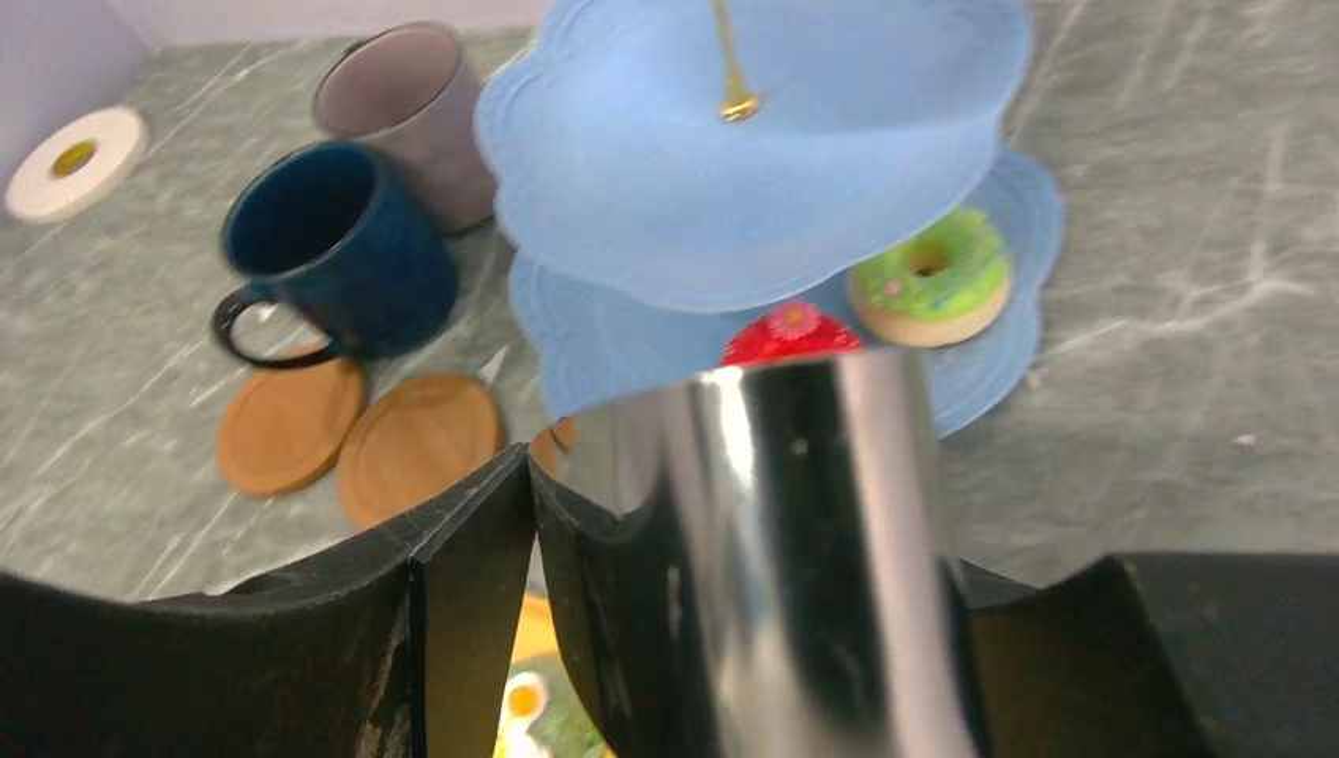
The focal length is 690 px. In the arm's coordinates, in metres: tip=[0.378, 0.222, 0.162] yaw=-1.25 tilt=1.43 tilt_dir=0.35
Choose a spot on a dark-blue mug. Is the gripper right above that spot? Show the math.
Dark-blue mug: at (337, 253)
Going straight down, the gripper lands at: (765, 615)
Offset right in the picture ~ -0.173 m
Offset up in the picture ~ 0.150 m
Picture right, in the arm's axes = (cos(yaw), sin(yaw)) = (cos(-1.25), sin(-1.25)) = (0.315, -0.949)
Picture up, in the arm's axes = (-sin(yaw), cos(yaw)) = (0.949, 0.315)
Move = offset right * picture right + offset up * picture up = -0.173 * (0.315, -0.949) + 0.150 * (0.949, 0.315) = (0.088, 0.211) m
New position = tip + move = (0.378, 0.222) + (0.088, 0.211) = (0.466, 0.433) m
Distance to move = sqrt(0.088**2 + 0.211**2) = 0.229 m
Lined up (within 0.02 m)? 0.229 >= 0.02, so no
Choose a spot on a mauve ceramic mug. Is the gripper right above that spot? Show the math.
Mauve ceramic mug: at (397, 93)
Going straight down, the gripper lands at: (765, 615)
Offset right in the picture ~ -0.189 m
Offset up in the picture ~ 0.296 m
Picture right, in the arm's axes = (cos(yaw), sin(yaw)) = (cos(-1.25), sin(-1.25)) = (0.315, -0.949)
Picture up, in the arm's axes = (-sin(yaw), cos(yaw)) = (0.949, 0.315)
Move = offset right * picture right + offset up * picture up = -0.189 * (0.315, -0.949) + 0.296 * (0.949, 0.315) = (0.221, 0.273) m
New position = tip + move = (0.378, 0.222) + (0.221, 0.273) = (0.599, 0.495) m
Distance to move = sqrt(0.221**2 + 0.273**2) = 0.351 m
Lined up (within 0.02 m)? 0.351 >= 0.02, so no
